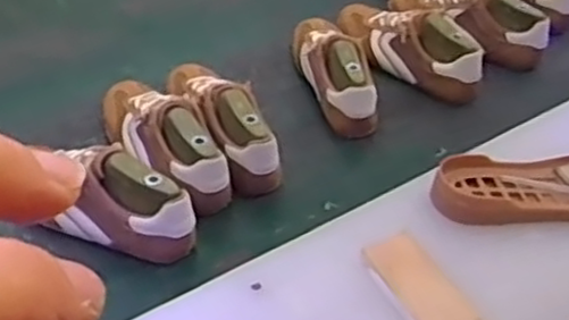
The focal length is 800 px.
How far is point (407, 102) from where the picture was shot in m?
1.062

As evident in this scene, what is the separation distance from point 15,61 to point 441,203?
644 mm

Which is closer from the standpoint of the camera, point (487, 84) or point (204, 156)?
point (204, 156)

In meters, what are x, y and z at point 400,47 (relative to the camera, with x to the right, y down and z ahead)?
(0.157, -0.154, 1.091)

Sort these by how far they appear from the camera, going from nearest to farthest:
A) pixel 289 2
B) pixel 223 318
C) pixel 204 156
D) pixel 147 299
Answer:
pixel 223 318 → pixel 147 299 → pixel 204 156 → pixel 289 2

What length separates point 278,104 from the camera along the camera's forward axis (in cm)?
107.7

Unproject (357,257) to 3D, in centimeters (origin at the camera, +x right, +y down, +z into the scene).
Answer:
(6.9, 9.2, 76.3)

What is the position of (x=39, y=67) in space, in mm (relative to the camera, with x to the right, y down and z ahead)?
(-338, -128, 1102)

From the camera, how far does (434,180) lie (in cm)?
82.2

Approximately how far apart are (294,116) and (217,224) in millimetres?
234

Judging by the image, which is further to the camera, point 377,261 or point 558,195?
point 558,195

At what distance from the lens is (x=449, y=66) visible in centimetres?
106.0

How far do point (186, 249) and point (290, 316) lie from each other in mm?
157

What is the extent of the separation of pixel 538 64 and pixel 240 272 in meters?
0.601

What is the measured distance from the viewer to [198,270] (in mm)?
803

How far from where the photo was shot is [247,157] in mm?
885

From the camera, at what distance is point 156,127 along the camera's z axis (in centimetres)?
88.6

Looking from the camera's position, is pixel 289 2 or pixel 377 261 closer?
pixel 377 261

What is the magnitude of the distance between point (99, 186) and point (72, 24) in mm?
492

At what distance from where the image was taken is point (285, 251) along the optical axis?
2.565ft

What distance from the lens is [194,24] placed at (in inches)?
47.78

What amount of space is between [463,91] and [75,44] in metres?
0.555

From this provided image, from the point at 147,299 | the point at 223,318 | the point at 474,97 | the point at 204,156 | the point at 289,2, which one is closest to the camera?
the point at 223,318
